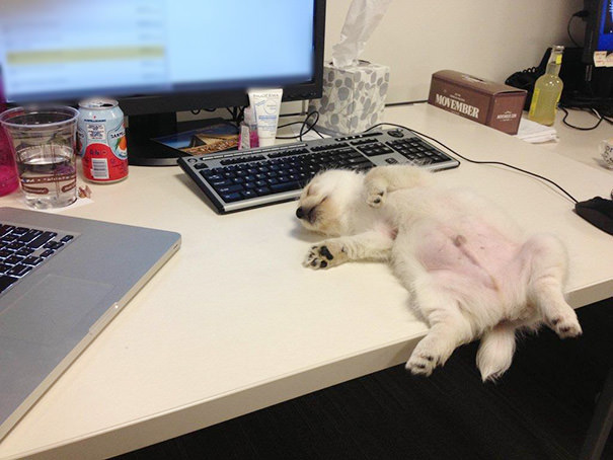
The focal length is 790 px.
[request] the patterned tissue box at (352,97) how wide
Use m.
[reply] ~0.13 m.
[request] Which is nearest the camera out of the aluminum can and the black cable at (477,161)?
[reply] The aluminum can.
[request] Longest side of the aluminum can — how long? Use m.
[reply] ~0.12 m.
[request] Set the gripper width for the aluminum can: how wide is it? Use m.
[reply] ~0.07 m.
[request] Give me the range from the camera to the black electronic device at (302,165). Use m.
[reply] ~1.16 m.
